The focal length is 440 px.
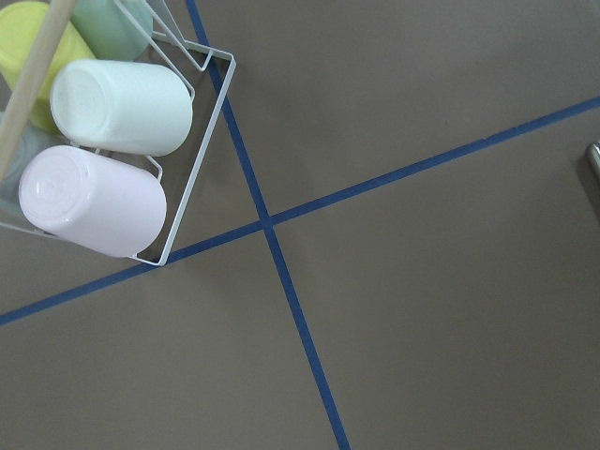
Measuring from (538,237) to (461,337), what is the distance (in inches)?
4.80

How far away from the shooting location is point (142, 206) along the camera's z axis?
32.6cm

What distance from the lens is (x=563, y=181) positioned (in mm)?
427

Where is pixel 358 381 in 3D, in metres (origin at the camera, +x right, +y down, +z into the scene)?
(0.055, 0.145, 0.412)

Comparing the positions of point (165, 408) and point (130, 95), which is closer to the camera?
point (130, 95)

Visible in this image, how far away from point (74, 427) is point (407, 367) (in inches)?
12.78

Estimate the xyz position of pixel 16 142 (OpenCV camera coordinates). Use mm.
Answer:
(-184, -55, 281)

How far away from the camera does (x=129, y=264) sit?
43.8 cm

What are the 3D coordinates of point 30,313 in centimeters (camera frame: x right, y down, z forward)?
(-27.1, 8.6, 43.7)

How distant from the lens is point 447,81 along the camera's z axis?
447 millimetres

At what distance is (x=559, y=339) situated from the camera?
0.407m

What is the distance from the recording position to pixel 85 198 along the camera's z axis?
11.07 inches

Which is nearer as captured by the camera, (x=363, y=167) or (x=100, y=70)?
(x=100, y=70)

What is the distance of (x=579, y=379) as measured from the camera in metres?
0.401

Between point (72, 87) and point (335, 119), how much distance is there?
244 millimetres

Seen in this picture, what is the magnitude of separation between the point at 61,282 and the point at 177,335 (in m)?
0.132

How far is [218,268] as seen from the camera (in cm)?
43.3

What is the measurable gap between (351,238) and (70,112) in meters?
0.261

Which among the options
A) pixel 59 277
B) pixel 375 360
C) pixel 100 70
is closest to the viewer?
pixel 100 70

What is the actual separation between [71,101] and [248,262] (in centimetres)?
21.0

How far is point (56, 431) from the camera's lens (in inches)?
16.51

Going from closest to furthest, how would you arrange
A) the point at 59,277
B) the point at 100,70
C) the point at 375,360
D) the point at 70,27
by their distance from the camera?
the point at 100,70
the point at 70,27
the point at 375,360
the point at 59,277
